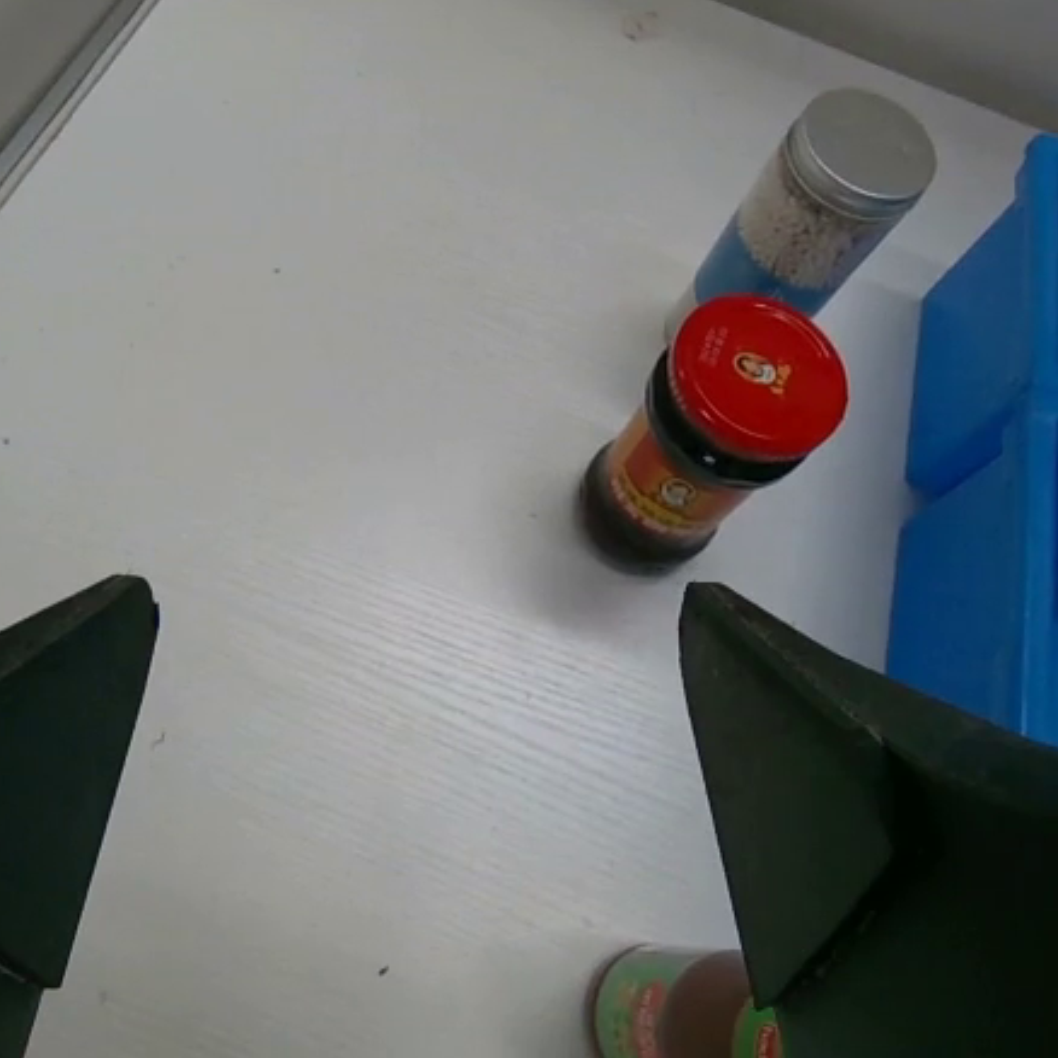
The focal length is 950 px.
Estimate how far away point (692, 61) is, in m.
0.595
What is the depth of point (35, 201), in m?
0.480
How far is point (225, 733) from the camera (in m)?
0.389
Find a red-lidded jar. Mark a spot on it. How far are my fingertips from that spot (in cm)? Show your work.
Where the fingertips would meet: at (411, 601), depth: about 14.9 cm
Red-lidded jar: at (745, 390), depth: about 33.3 cm
Forward = object depth - fingertip depth = 33.3 - 14.9 = 18.4 cm
Right of the fingertips: about 11.1 cm
Down from the fingertips: about -5.4 cm
Total distance = sqrt(forward^2 + right^2 + down^2) = sqrt(18.4^2 + 11.1^2 + (-5.4)^2) = 22.2 cm
